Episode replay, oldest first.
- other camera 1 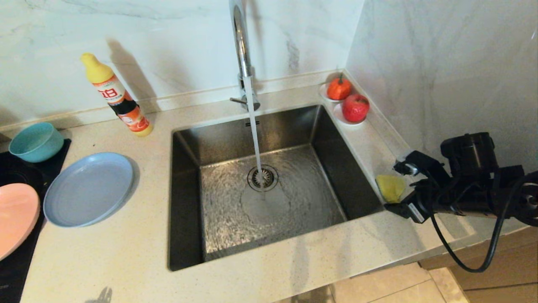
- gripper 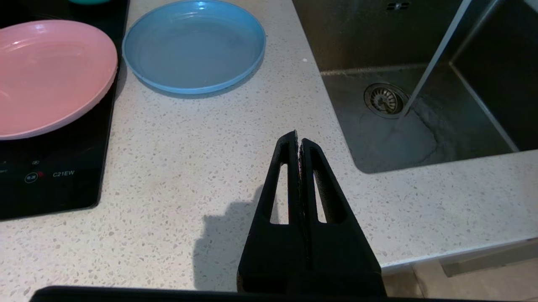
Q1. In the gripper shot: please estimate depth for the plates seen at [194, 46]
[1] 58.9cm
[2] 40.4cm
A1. 2

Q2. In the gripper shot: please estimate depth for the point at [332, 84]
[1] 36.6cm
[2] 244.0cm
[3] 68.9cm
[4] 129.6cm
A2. 3

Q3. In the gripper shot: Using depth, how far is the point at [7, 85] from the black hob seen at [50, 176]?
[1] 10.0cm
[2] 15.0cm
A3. 2

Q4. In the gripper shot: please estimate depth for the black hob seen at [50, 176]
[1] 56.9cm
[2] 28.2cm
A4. 2

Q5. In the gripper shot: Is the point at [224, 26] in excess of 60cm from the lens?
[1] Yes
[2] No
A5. 2

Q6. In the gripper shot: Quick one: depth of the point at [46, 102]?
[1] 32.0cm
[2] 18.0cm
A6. 1

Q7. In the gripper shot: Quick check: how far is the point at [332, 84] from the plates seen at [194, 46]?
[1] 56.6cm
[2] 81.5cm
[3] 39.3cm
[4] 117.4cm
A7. 3

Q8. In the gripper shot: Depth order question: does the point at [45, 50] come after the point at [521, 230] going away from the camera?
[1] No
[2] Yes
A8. 2

